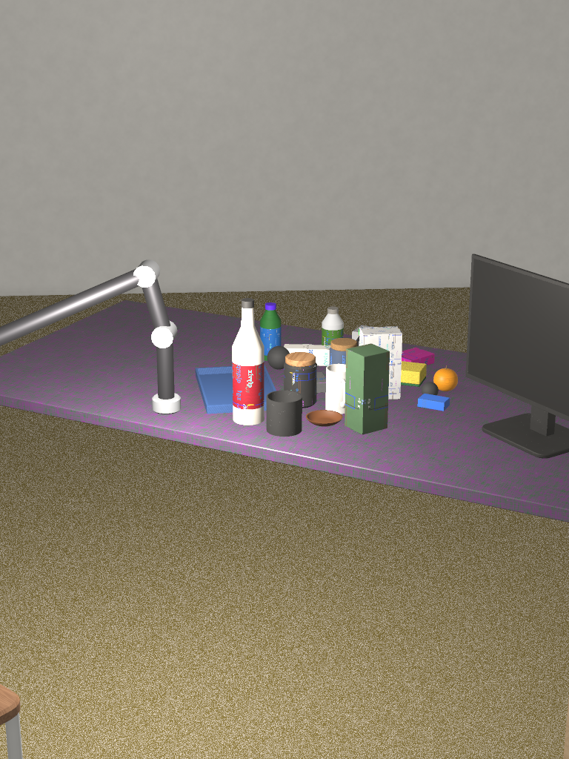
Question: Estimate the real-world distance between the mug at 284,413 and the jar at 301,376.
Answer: My estimate is 0.19 m.

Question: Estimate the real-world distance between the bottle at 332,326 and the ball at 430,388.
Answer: My estimate is 0.41 m.

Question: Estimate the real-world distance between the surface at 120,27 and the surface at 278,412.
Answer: My estimate is 3.77 m.

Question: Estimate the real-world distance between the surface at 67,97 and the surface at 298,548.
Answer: My estimate is 3.18 m.

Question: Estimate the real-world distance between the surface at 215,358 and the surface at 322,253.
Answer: My estimate is 3.23 m.

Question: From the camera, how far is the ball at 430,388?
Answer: Around 3.29 m.

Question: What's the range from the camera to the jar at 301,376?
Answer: 3.22 m.

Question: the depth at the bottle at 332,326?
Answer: It's 3.58 m away.

